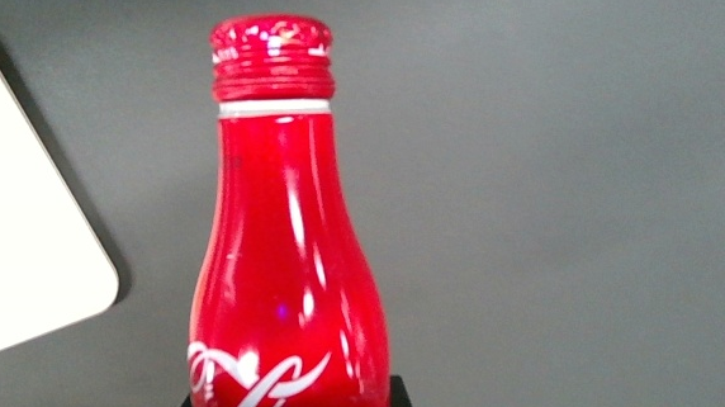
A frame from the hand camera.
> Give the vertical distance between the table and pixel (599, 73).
0.0 cm
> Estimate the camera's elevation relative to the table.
41.5 cm
